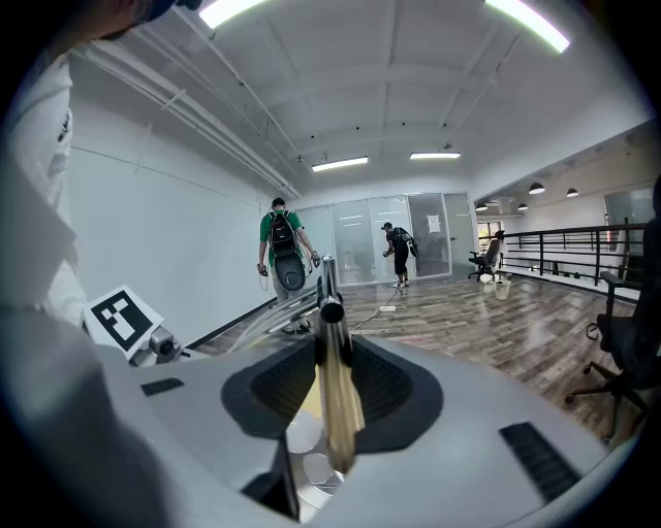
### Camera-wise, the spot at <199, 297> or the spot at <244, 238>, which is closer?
spot at <199, 297>

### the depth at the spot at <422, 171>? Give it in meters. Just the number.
3.78

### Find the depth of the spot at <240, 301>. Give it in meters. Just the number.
2.49

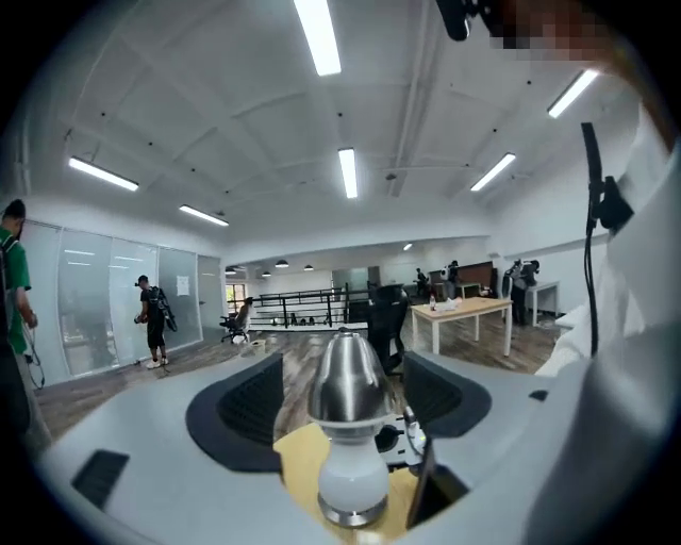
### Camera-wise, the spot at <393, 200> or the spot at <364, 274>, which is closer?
spot at <393, 200>

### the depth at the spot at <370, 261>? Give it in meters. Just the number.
5.52

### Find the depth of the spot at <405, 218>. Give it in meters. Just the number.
3.91

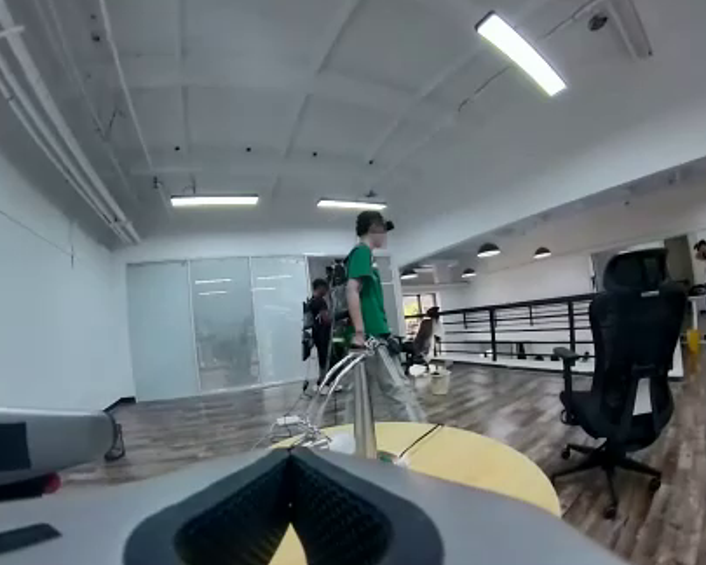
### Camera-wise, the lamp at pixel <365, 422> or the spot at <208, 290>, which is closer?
lamp at pixel <365, 422>

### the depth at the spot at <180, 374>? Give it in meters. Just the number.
3.58

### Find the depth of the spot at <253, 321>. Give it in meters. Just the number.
4.38

